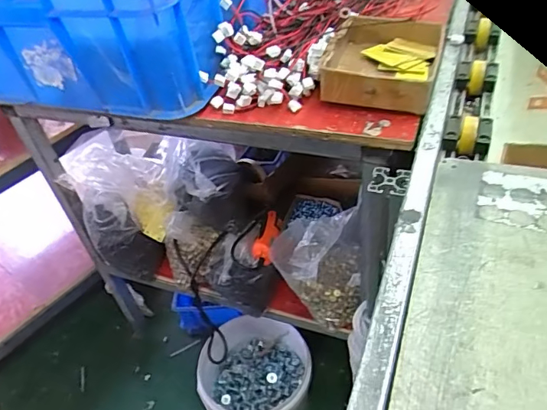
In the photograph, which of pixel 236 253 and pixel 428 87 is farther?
pixel 236 253

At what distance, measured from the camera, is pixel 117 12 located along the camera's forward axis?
54.2 centimetres

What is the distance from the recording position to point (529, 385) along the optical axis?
1.034 ft

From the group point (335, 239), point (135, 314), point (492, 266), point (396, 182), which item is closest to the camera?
point (492, 266)

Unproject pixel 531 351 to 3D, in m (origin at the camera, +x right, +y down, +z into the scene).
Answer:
(0.181, 0.103, 0.331)

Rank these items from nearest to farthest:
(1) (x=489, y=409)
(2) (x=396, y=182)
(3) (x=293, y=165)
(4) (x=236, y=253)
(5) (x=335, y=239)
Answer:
(1) (x=489, y=409) → (2) (x=396, y=182) → (5) (x=335, y=239) → (4) (x=236, y=253) → (3) (x=293, y=165)

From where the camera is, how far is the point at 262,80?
611mm

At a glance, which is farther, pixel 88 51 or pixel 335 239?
pixel 335 239

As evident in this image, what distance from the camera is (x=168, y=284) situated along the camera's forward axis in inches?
40.76

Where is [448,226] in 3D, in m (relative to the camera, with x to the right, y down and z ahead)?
(0.157, 0.020, 0.423)

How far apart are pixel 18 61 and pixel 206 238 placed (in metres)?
0.449

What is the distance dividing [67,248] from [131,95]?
89.8 centimetres

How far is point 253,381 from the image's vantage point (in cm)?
106.8

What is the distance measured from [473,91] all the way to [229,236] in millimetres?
513

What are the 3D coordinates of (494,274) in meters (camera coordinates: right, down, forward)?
(0.179, 0.056, 0.384)

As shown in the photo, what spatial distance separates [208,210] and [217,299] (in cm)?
19.2

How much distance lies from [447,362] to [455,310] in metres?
0.045

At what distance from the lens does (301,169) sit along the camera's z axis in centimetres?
101.0

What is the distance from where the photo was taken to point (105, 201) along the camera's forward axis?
3.105 feet

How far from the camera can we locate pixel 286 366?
108.9 cm

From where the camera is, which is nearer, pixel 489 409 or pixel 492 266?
pixel 489 409

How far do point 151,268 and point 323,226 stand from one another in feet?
1.499

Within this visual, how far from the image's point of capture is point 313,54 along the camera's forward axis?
612mm
